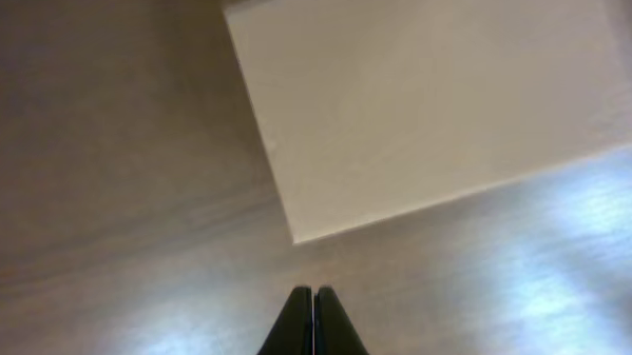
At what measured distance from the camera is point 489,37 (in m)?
0.186

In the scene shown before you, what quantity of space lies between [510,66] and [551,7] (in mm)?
36

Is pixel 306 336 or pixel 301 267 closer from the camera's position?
pixel 306 336

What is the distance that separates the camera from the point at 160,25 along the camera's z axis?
0.959 feet

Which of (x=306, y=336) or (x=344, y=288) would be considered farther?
(x=344, y=288)

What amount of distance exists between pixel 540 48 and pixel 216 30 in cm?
24.0

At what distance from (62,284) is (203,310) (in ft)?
0.466

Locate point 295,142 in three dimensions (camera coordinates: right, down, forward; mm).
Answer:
(-11, -20, 196)

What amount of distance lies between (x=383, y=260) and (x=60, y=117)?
32.5 cm

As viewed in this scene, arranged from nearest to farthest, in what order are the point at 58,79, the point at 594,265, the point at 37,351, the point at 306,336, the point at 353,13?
the point at 306,336 < the point at 353,13 < the point at 58,79 < the point at 594,265 < the point at 37,351

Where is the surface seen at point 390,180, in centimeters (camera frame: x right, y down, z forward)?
(4.2, 0.2, 19.3)

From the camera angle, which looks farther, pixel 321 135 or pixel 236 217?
pixel 236 217

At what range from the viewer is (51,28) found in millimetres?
296

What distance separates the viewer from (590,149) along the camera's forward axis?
0.187m

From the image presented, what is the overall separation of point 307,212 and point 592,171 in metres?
0.281

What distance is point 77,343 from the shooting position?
0.351m

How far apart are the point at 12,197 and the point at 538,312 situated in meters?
0.522

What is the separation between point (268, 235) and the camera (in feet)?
1.065

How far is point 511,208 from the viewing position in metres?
0.314

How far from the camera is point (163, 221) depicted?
324 millimetres

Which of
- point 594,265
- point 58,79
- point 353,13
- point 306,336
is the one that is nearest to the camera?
point 306,336

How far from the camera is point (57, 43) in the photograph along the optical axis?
11.72 inches

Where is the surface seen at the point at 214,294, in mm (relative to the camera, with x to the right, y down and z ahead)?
(-100, 116, 337)
